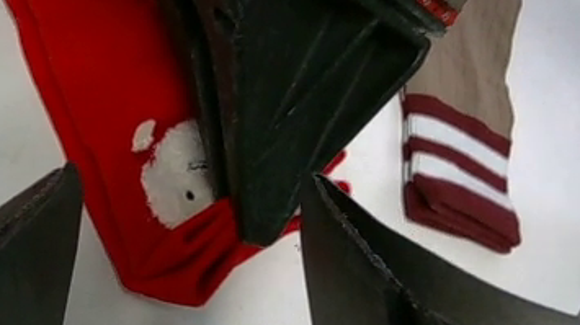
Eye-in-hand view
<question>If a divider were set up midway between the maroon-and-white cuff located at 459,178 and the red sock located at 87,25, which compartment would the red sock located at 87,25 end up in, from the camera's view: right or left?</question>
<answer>left</answer>
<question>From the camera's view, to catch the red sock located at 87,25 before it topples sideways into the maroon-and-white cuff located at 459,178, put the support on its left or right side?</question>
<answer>right</answer>
